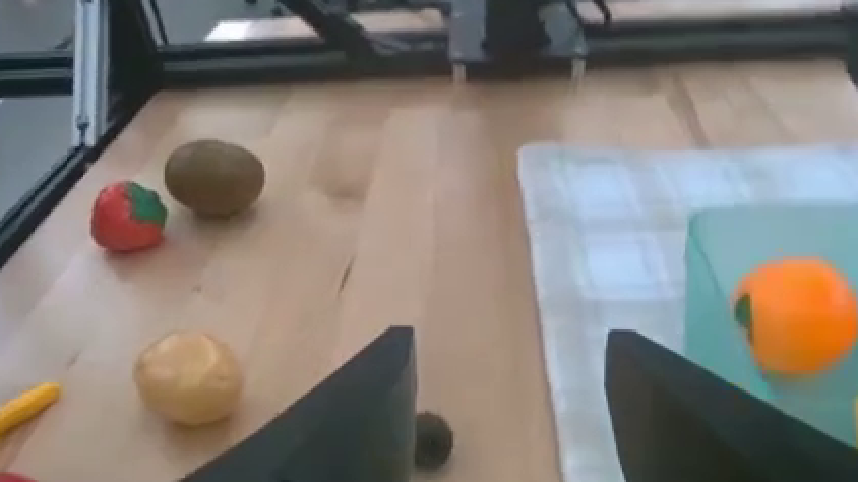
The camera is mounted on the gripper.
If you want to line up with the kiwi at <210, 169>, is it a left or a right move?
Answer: Left.
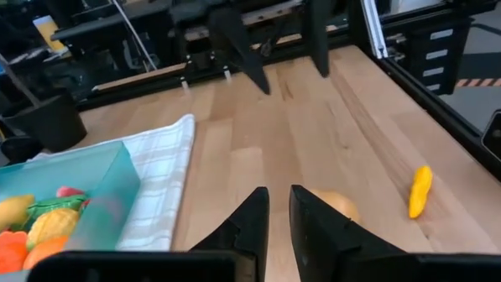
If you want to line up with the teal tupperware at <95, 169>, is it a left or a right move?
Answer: Left.
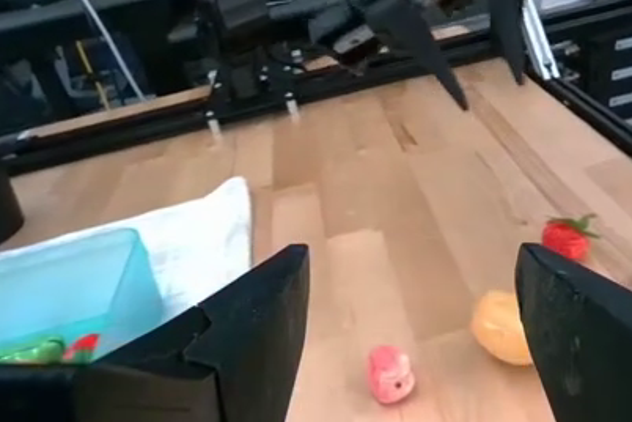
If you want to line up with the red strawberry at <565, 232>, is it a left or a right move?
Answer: Right.
